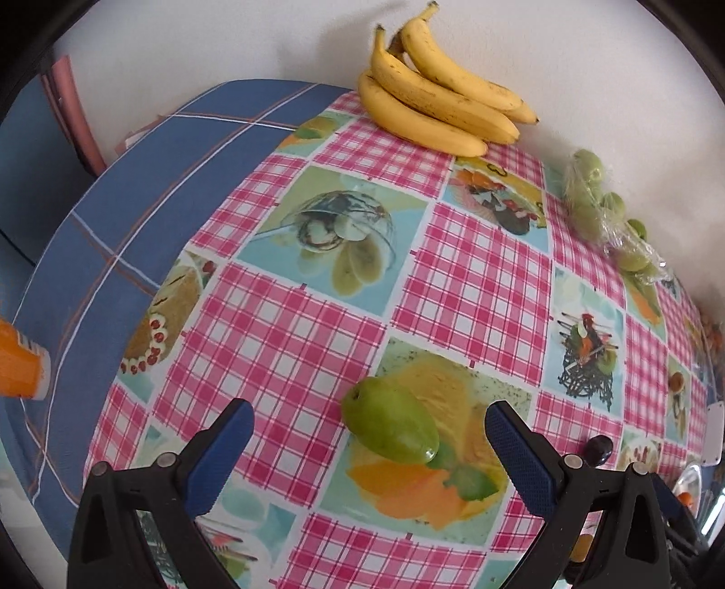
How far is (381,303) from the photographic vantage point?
0.598ft

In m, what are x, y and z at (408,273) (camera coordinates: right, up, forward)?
(0.029, 0.032, 0.193)

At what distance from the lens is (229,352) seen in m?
0.160

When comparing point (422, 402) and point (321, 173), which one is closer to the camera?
point (422, 402)

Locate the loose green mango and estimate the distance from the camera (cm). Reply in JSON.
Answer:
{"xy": [391, 426], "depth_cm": 12.5}

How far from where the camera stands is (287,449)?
0.143 meters

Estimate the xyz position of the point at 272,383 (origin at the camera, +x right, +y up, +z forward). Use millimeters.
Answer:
(-57, -38, 157)

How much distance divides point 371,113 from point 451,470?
34.2 centimetres

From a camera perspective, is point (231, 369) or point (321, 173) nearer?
point (231, 369)

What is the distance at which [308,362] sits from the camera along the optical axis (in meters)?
0.164

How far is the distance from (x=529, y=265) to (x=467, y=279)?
2.74 inches

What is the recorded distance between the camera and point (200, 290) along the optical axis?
173 mm

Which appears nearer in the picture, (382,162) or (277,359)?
(277,359)

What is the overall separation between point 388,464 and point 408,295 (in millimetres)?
110

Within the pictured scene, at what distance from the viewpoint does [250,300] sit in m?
0.174

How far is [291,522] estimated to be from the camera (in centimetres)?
12.6

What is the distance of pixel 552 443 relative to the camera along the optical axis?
15.7 cm

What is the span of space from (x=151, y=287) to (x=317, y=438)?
17.1 cm
